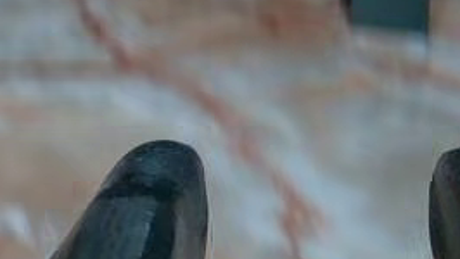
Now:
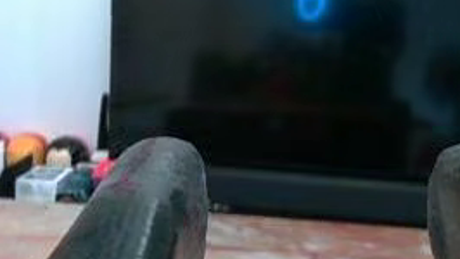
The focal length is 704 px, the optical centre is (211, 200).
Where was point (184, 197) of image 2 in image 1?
on the gripper
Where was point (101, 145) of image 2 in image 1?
out of view
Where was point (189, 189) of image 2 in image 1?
on the gripper
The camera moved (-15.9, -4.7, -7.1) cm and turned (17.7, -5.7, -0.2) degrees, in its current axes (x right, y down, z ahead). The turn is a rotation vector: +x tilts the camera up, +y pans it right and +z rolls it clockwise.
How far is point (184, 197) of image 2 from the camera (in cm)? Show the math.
In image 1: it moves with the camera, so can't triangulate
Depth ≈ 7.9 cm
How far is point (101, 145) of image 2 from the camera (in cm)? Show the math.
In image 1: out of view, so can't triangulate
Depth ≈ 170.7 cm
